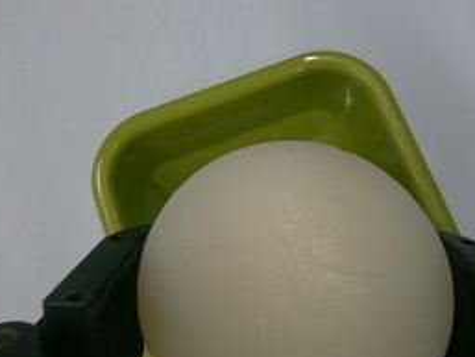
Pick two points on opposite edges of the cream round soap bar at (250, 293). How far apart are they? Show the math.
Physical span ≈ 6.1 cm
Opposite edges: (139, 293), (451, 293)
Span in pixels = 451 - 139 = 312 px
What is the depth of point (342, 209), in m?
0.072
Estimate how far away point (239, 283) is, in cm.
7.1
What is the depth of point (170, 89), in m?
0.162
